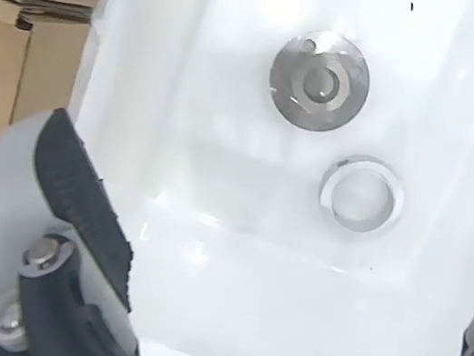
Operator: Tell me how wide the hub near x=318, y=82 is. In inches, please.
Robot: Measured across, the hub near x=318, y=82 comes to 2.2 inches.
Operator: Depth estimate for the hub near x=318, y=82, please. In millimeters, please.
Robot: The hub near x=318, y=82 is at a depth of 229 millimeters.
